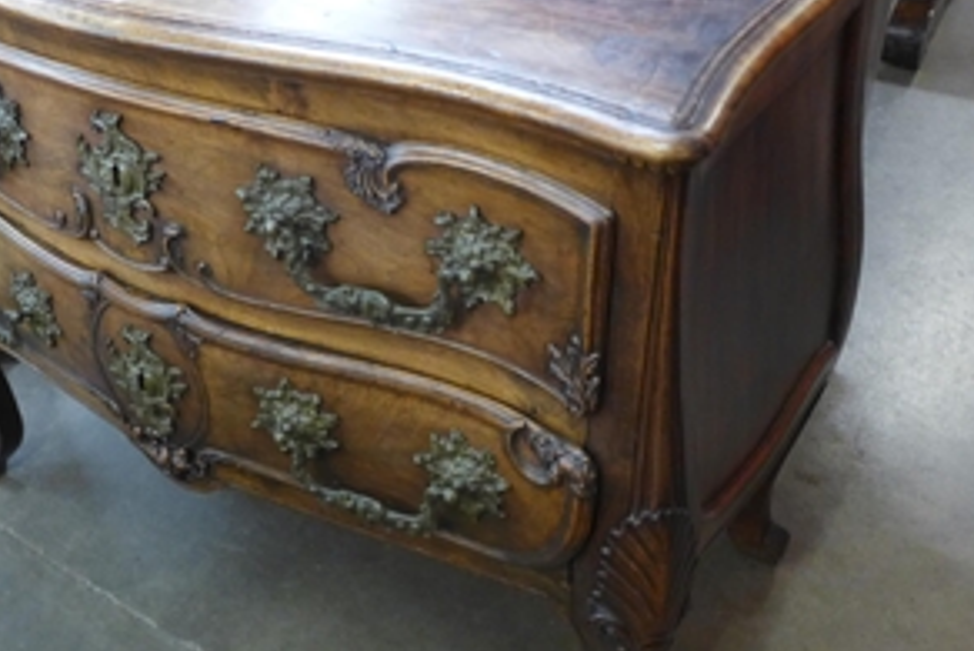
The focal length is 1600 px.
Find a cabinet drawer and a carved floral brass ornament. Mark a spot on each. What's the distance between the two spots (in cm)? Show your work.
Cabinet drawer: pixel (251, 205), depth ≈ 166.1 cm
Carved floral brass ornament: pixel (451, 248), depth ≈ 154.9 cm
Difference in the image plane ≈ 20.6 cm
Depth difference = 166.1 - 154.9 = 11.2 cm
Total distance = √(difference in the image plane² + depth difference²) = √(20.6² + 11.2²) = 23.4 cm
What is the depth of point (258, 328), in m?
1.80
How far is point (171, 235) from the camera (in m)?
1.77
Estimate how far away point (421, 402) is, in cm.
171.4
